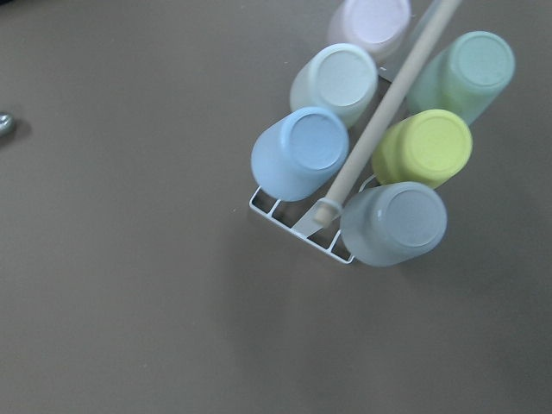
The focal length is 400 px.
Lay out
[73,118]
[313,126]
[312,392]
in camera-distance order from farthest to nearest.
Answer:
[73,118] → [312,392] → [313,126]

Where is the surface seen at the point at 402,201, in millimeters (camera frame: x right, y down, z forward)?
(98, -6, 311)

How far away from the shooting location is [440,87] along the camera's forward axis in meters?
0.35

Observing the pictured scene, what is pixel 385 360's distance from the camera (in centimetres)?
44.0

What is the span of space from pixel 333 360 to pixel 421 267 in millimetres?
145

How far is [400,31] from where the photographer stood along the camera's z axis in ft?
1.12

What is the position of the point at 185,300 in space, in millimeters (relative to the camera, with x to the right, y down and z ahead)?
(-98, 99, 436)

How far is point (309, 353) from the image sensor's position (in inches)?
17.13

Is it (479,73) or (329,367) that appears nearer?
(479,73)

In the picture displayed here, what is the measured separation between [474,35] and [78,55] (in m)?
0.43

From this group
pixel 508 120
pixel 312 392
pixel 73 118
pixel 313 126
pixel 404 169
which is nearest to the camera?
pixel 313 126

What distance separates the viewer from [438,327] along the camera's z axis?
0.45 metres

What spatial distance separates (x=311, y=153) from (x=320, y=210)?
0.166 feet

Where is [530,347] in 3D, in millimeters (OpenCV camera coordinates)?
(288, 157, 454)

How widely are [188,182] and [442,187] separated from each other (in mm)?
302

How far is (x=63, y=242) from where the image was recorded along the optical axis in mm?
438

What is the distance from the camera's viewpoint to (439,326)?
17.75 inches

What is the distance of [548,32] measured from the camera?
53.4 centimetres

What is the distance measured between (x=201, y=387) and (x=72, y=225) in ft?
0.74

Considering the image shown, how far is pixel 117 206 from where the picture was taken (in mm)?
450

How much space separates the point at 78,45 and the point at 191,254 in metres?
0.29

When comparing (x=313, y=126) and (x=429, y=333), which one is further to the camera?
(x=429, y=333)

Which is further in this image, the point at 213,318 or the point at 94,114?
the point at 94,114
